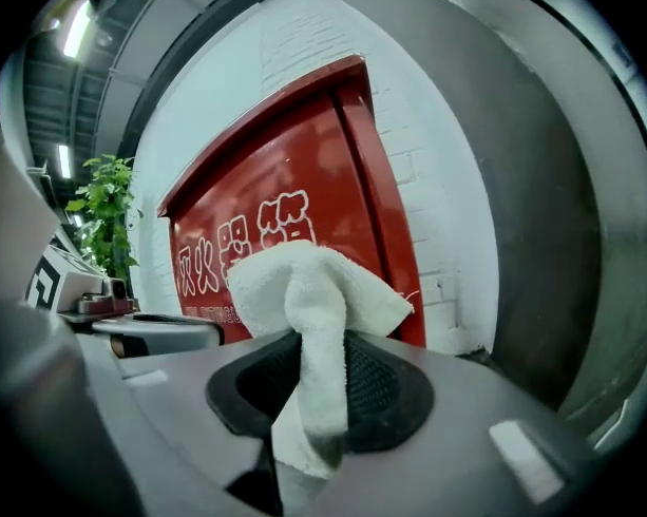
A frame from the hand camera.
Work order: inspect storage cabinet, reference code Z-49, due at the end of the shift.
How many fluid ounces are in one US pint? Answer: 16 fluid ounces
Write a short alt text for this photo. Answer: A gripper holds a white cloth in front of a red cabinet with white lettering, with a leafy plant to the left.
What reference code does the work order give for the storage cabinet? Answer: The reference code is Z-49.
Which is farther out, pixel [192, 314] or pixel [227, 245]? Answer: Pixel [192, 314] is deeper.
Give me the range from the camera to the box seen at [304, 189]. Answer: 110 mm.
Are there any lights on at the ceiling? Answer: Yes, there are.
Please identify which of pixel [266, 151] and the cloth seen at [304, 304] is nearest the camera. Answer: The cloth seen at [304, 304], I think.
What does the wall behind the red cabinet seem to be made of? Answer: It seems to be made of bricks painted white.
